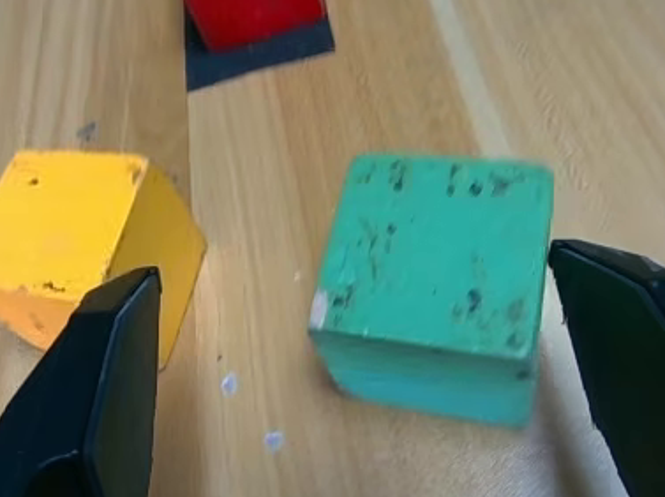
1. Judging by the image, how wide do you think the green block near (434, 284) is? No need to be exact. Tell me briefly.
For the green block near (434, 284), the width is 4 cm.
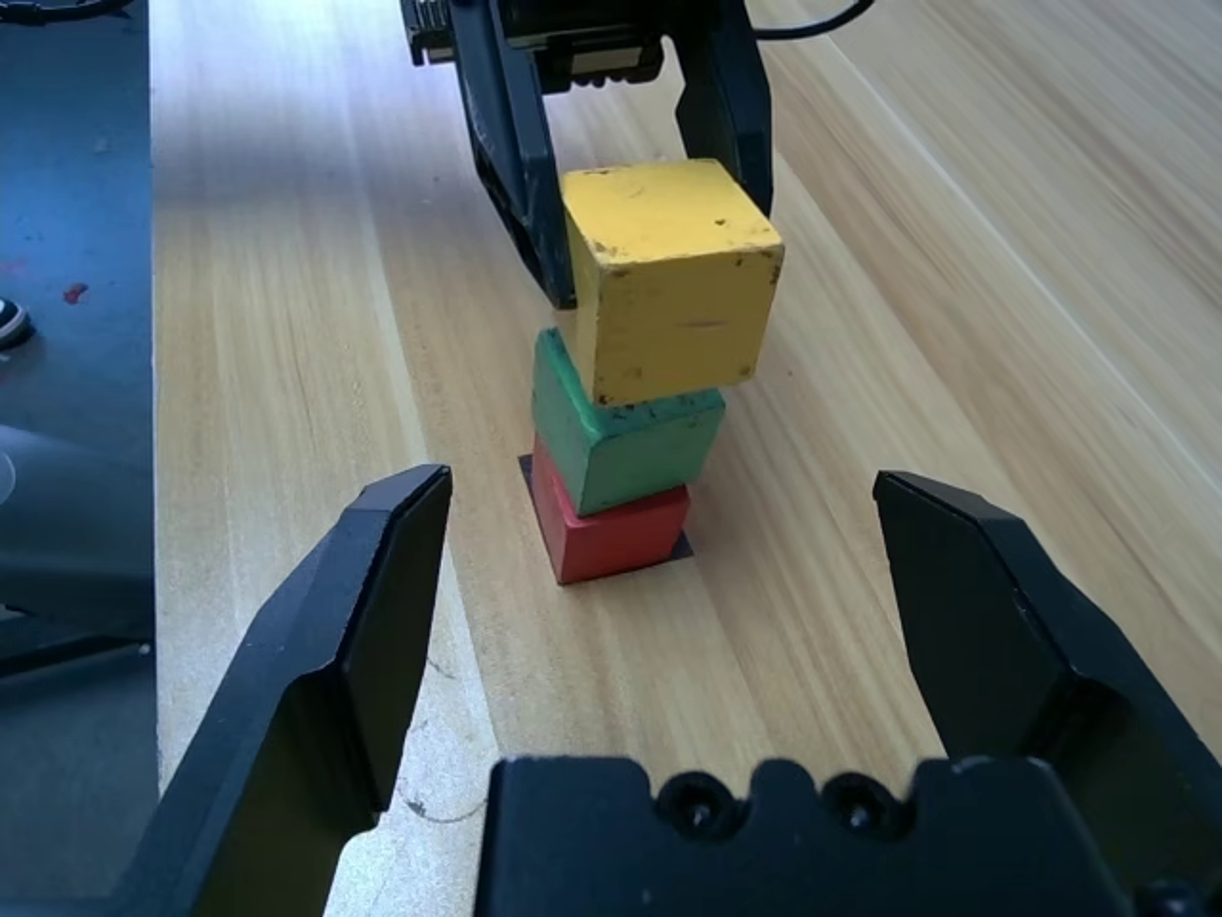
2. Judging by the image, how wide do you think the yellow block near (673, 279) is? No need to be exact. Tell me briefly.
For the yellow block near (673, 279), the width is 4 cm.
